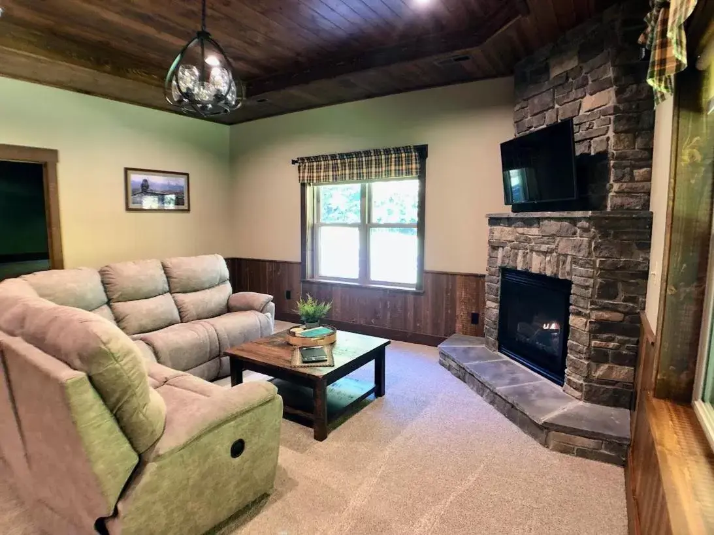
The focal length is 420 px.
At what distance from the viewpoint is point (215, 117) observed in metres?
5.77

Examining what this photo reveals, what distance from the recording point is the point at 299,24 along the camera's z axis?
3.29 m

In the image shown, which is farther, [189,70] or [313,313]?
[313,313]

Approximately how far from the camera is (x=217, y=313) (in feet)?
13.8

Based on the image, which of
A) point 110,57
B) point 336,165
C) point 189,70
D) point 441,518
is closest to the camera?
point 441,518

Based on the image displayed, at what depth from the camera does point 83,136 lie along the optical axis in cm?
458

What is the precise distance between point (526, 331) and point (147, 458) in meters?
3.03

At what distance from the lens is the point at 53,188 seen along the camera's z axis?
14.4 ft

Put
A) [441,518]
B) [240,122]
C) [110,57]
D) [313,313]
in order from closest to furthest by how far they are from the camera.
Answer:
[441,518] < [313,313] < [110,57] < [240,122]

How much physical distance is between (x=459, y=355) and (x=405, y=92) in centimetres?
287

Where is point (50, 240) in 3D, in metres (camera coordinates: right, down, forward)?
(-3.25, -0.29, 4.41)

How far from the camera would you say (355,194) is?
203 inches

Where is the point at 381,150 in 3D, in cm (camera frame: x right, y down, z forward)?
(27, -133, 472)

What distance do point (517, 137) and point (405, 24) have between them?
1.30 meters

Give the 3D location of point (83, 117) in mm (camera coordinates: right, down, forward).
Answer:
(-3000, -1643, 4562)

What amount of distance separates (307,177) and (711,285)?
448cm

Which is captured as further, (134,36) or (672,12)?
(134,36)

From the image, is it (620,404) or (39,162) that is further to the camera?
(39,162)

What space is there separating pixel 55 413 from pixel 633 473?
256 centimetres

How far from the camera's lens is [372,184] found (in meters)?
5.00

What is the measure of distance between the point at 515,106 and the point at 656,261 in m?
2.13

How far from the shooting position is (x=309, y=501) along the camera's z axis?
6.95ft

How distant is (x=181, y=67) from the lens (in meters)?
2.51
